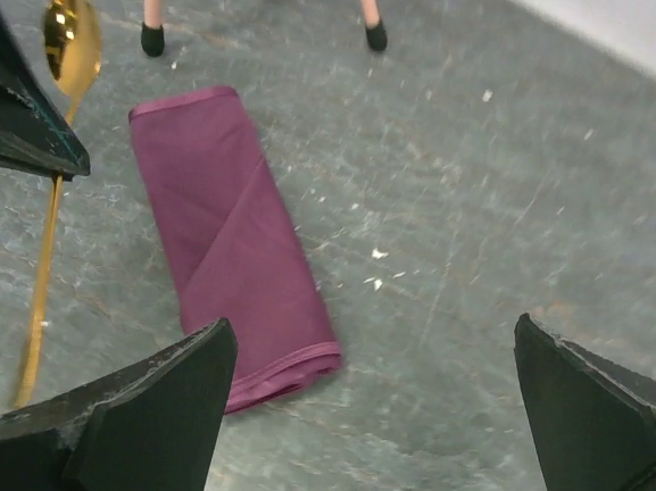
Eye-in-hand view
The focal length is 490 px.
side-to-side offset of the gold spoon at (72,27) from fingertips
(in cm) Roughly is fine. left 15 cm
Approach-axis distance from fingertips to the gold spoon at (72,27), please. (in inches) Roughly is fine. 6 in
